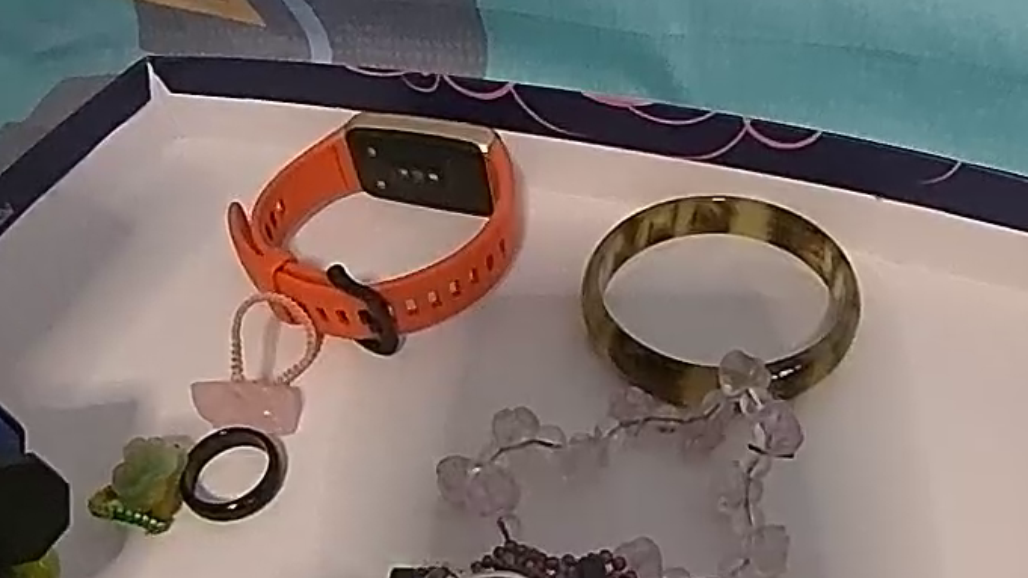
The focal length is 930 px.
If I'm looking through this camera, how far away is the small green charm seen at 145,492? 17.8 cm.
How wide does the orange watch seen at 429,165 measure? 6.3 cm.
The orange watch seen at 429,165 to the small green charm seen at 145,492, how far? 10.6 cm.
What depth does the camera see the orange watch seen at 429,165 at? 22.8 cm.
